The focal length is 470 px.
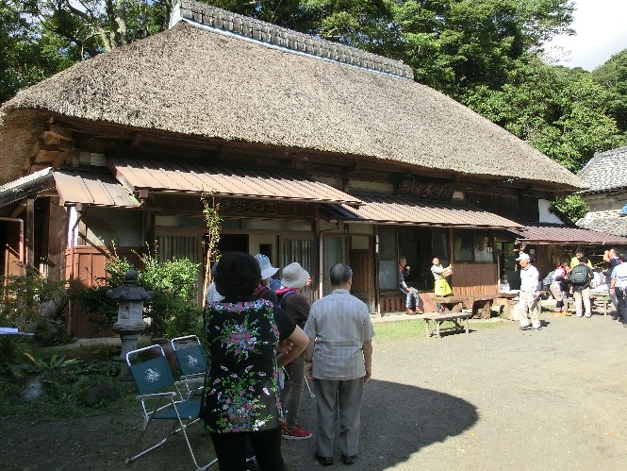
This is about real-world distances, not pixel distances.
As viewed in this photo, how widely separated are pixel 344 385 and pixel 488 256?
39.0 feet

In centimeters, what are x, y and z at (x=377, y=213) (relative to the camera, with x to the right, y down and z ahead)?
(151, -51, 1112)

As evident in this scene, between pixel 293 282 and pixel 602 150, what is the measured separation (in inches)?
971

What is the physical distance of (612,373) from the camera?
622 centimetres

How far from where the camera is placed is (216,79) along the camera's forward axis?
35.1 ft

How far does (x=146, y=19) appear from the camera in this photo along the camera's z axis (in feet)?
72.5

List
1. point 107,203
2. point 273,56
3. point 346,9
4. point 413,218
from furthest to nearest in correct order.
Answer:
1. point 346,9
2. point 273,56
3. point 413,218
4. point 107,203

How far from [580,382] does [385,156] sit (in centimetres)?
681

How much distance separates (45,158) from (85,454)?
8.10m

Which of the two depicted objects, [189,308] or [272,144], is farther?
[272,144]

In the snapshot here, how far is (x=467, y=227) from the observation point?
40.6ft

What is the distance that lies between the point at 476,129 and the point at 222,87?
9.38 m

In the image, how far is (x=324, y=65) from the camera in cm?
1516

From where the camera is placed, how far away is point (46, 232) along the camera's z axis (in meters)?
10.1

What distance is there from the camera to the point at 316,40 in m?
15.5

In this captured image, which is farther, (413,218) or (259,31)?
(259,31)

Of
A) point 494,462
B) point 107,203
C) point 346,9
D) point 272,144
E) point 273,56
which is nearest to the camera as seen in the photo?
point 494,462

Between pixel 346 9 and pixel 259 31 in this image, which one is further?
pixel 346 9

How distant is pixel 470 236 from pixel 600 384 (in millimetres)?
8493

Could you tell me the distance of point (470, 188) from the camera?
14981mm

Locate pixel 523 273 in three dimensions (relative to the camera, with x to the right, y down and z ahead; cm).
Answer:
(452, 81, 1017)

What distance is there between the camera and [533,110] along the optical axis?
22.7 meters

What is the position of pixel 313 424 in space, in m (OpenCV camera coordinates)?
(0.00, 1.81, 4.55)
